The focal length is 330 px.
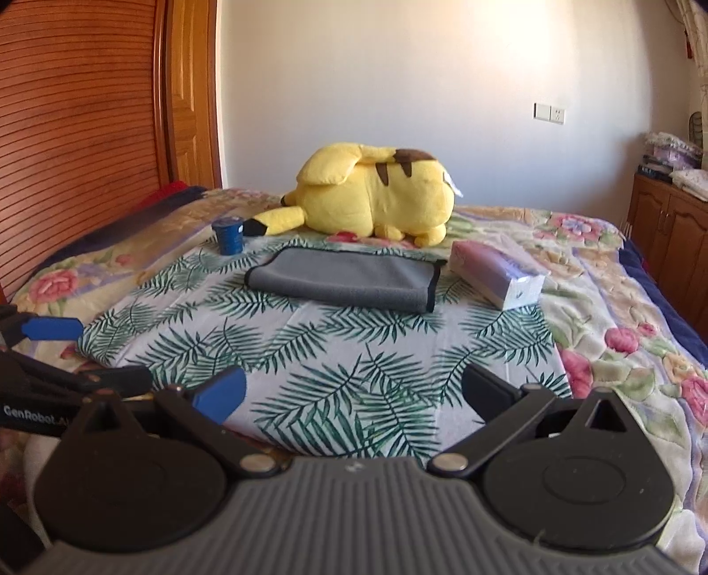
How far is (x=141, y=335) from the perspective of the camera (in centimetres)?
37.6

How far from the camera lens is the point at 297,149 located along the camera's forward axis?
174.5 cm

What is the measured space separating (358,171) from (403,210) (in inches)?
5.53

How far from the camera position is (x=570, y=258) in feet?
2.205

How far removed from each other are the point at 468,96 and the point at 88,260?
1.677 metres

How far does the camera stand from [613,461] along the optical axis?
45 millimetres

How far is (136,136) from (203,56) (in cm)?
116.7

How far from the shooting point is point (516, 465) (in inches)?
2.03

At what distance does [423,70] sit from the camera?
135.8 cm

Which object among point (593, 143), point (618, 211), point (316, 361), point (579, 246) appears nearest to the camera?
point (316, 361)

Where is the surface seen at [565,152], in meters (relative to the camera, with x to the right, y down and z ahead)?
(1.083, -0.713, 1.329)

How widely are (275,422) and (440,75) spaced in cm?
168.2

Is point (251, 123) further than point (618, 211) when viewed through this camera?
Yes

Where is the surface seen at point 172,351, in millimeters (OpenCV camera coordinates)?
(-230, 76, 361)

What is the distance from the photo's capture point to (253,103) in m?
1.653

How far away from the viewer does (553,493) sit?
0.042m

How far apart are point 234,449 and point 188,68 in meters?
2.045

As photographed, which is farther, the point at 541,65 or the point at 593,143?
the point at 593,143

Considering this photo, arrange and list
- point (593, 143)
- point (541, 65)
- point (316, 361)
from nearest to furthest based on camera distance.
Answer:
point (316, 361), point (541, 65), point (593, 143)

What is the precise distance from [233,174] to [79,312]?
1.718m

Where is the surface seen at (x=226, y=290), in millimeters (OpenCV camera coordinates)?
(-207, 0, 500)

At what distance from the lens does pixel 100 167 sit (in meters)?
0.655
